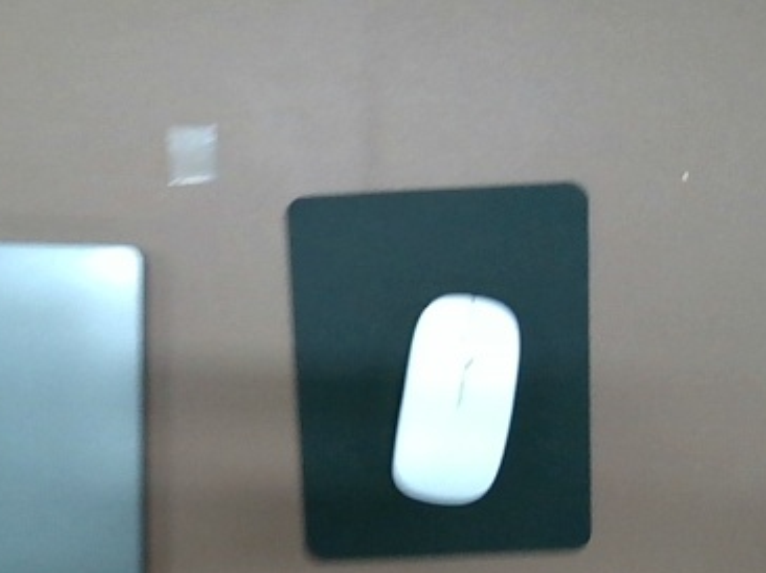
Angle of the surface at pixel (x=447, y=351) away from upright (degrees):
89°
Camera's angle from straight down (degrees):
5°
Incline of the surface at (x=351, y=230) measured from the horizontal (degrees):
0°
